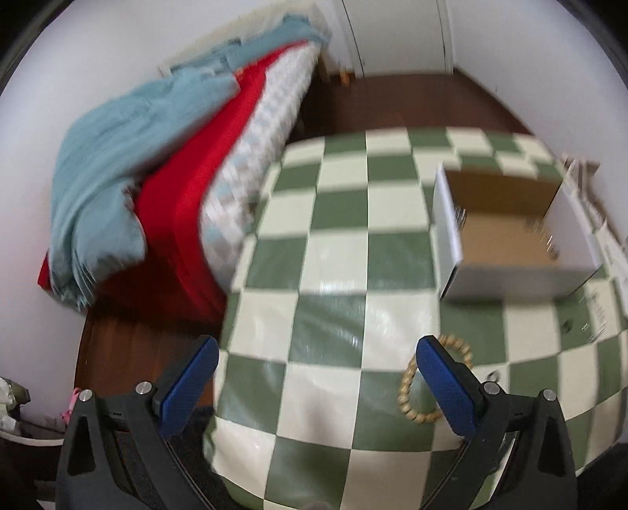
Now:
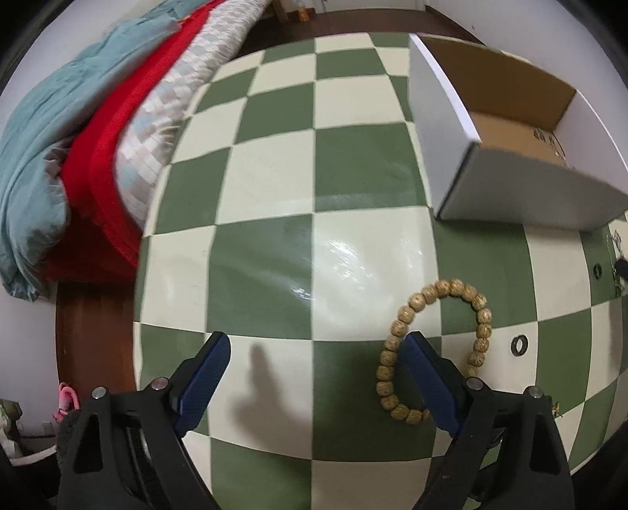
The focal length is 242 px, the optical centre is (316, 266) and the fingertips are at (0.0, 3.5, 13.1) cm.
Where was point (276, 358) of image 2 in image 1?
[335, 381]
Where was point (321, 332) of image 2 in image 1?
[366, 365]
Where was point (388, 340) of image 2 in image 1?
[406, 371]
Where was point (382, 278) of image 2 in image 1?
[406, 333]
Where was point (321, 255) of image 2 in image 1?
[369, 318]
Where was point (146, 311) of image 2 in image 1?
[235, 343]
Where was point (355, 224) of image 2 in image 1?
[391, 299]
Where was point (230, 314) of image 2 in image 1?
[306, 351]
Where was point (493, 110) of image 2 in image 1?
[494, 210]
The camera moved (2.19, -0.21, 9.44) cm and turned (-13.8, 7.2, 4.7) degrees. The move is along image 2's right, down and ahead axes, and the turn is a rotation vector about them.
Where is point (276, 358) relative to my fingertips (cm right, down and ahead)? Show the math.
Same point in image 1: (335, 381)
Lens distortion: too large to triangulate
Depth by eye ≈ 13.7 cm
Right of the camera ≈ -2.4 cm
Down from the camera ≈ 5.6 cm
Offset = (right, down, depth) − fingertips = (-2.4, 5.6, 13.7) − (0.0, 3.5, 13.1) = (-2.4, 2.1, 0.6) cm
Between the fingers? no
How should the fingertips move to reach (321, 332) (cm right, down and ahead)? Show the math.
Same point in image 1: (366, 365)
Lens distortion: too large to triangulate
Depth by eye ≈ 13.6 cm
Right of the camera ≈ 0.3 cm
Down from the camera ≈ 3.9 cm
Offset = (right, down, depth) − fingertips = (0.3, 3.9, 13.6) − (0.0, 3.5, 13.1) = (0.3, 0.4, 0.5) cm
Between the fingers? yes
